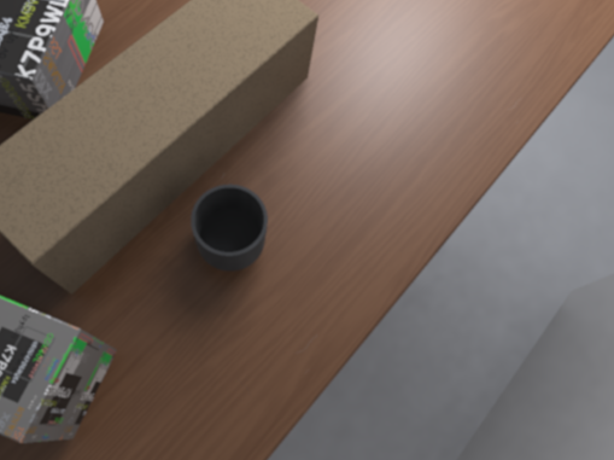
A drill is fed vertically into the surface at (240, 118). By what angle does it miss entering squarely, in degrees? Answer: 90 deg
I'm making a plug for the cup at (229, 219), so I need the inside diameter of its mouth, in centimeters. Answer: 4.4 cm
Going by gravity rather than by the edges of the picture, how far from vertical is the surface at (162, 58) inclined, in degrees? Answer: 90 deg
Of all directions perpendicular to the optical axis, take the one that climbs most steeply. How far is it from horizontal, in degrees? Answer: 21 deg
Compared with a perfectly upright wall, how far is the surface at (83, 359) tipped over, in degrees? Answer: 0 deg
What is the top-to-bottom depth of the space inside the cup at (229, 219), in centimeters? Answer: 3.4 cm
